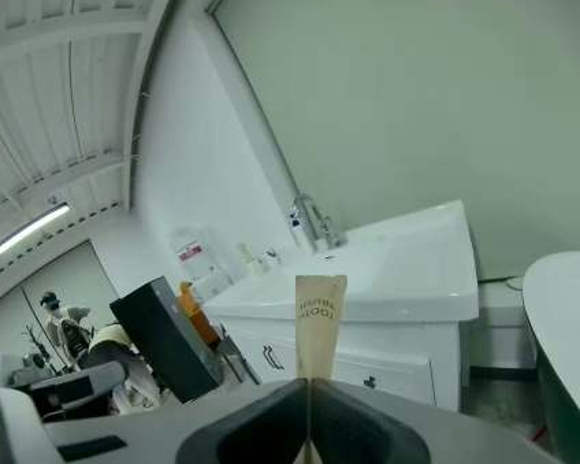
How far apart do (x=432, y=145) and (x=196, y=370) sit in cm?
209.8

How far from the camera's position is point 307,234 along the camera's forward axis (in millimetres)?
938

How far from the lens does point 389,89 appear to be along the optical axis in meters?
0.713

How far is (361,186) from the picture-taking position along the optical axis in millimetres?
922

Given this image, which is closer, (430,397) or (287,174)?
(430,397)

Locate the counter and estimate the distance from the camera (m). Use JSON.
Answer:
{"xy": [415, 264], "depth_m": 0.395}

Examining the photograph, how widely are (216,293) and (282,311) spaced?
138.2cm

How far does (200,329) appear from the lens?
6.177ft

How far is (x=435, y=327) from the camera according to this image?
10.10 inches

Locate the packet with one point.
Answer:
(319, 320)

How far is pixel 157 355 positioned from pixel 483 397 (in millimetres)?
2135

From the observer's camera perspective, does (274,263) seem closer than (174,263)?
Yes

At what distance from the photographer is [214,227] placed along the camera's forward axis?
64.99 inches

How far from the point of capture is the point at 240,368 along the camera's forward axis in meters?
1.525

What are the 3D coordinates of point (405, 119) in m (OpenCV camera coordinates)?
(0.430, -0.458, 0.711)

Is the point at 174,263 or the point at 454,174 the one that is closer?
the point at 454,174

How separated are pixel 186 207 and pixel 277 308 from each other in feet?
5.556

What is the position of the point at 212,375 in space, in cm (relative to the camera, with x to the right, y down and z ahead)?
(-69.0, 116.4, 143.4)

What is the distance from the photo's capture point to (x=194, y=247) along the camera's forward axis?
1748mm
